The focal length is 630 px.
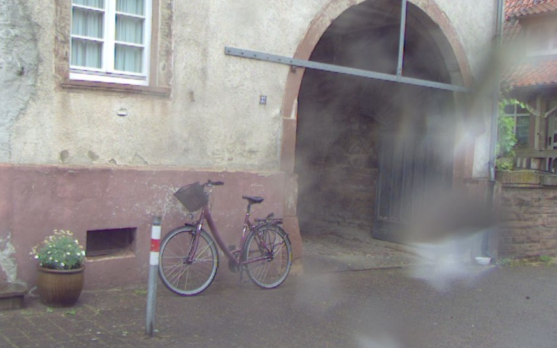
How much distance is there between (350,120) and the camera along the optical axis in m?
12.4

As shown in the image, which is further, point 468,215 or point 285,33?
point 468,215

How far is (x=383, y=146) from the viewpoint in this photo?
457 inches

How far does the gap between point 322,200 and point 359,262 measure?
354 cm

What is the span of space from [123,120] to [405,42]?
639 cm

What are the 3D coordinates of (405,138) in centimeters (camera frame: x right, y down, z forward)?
(214, -58, 1133)

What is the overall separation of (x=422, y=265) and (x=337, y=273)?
178cm

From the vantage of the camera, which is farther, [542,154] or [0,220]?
[542,154]

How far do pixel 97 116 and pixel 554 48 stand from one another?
18224 millimetres

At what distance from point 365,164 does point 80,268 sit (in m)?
7.16

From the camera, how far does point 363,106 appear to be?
11937 mm

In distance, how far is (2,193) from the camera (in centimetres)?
553

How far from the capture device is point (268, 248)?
293 inches

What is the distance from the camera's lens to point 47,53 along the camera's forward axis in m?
5.80

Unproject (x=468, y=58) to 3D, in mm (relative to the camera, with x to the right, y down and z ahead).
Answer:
(2932, -1743, 10517)

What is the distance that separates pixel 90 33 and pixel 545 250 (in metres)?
8.98

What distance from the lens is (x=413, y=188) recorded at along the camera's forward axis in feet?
36.5

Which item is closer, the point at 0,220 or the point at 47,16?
the point at 0,220

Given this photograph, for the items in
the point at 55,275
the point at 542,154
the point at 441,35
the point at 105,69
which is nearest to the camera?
the point at 55,275

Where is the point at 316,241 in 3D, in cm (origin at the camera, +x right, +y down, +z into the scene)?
(59, 106, 1052)

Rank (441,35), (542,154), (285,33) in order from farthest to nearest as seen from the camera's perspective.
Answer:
(542,154) > (441,35) > (285,33)

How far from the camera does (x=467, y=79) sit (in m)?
10.5

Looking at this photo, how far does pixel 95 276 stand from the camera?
245 inches
